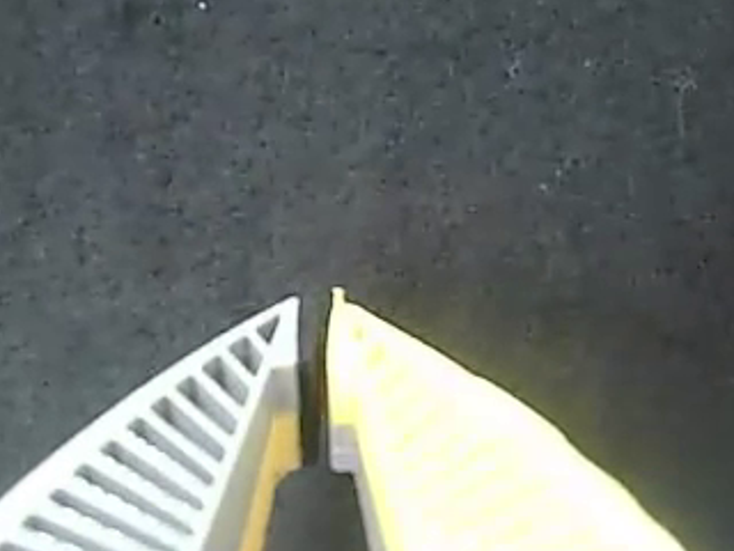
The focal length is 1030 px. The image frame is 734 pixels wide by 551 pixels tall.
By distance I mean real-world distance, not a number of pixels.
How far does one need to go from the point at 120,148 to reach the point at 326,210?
0.122 ft

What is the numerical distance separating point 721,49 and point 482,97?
40 mm

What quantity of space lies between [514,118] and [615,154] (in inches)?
0.69

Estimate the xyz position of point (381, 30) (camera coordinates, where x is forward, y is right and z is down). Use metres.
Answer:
(0.174, 0.003, -0.042)

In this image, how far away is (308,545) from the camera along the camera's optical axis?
164 mm

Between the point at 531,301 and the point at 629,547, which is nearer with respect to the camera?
the point at 629,547

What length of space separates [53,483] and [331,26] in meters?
0.10

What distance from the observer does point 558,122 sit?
0.17 m

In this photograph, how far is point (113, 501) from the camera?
4.06 inches

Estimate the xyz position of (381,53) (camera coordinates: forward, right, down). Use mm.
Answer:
(173, 3, -38)

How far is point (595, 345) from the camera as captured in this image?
0.16 metres

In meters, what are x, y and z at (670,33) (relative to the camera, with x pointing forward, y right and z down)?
(0.169, 0.051, -0.040)

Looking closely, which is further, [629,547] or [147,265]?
[147,265]

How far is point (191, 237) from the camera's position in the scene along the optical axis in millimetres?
172

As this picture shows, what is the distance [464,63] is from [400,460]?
0.08m

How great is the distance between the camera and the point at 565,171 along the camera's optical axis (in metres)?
0.17

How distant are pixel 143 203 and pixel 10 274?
0.081 feet

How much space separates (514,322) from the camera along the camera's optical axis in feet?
0.54

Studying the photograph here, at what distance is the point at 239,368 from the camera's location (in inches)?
5.10

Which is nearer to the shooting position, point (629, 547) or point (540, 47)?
point (629, 547)

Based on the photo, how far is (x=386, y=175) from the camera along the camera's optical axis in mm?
171
